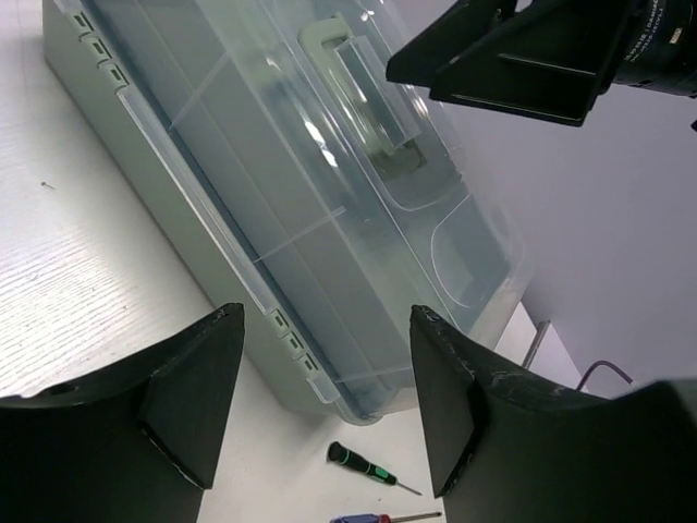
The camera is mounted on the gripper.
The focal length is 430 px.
**The black screwdriver located at (366, 466) is further than the point at (308, 220) by how much in cm? Use a full sentence.**
From the viewpoint, the black screwdriver located at (366, 466) is farther than the point at (308, 220) by approximately 17 centimetres.

**What's the depth to the point at (156, 353) in cm? Use a full sentence.**
The point at (156, 353) appears at a camera distance of 10 centimetres.

**Looking at this photo, is the point at (292, 394) or the point at (290, 118) farther from where the picture was taken? Use a full sentence.**
When the point at (292, 394) and the point at (290, 118) are compared by camera distance, the farther is the point at (292, 394).

**Which of the point at (208, 309) and the point at (569, 354) is at the front, depth-wise? Use a full sentence.**
When the point at (208, 309) and the point at (569, 354) are compared by distance to the camera, the closer is the point at (208, 309).

**how far away is the point at (506, 94) from the camera in this shot
I need it in cm. Use a full sentence.**
The estimated depth of the point at (506, 94) from the camera is 21 centimetres.

**I'm wondering how far the point at (290, 118) is from the black screwdriver located at (366, 466). I need it in cm. Use a full sentence.**
The black screwdriver located at (366, 466) and the point at (290, 118) sit about 36 centimetres from each other.

